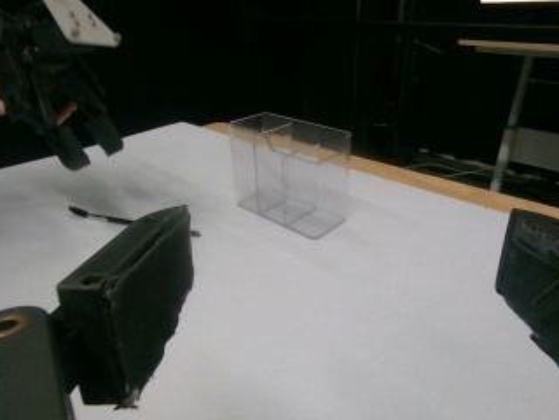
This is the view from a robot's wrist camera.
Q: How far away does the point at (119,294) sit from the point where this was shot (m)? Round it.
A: 0.07 m
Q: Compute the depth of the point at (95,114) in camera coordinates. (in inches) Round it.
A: 16 in
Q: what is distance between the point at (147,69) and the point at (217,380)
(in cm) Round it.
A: 96 cm
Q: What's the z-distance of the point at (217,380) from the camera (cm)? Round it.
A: 25 cm
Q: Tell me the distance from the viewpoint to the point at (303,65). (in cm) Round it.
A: 142 cm
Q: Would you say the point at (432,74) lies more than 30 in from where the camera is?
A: yes
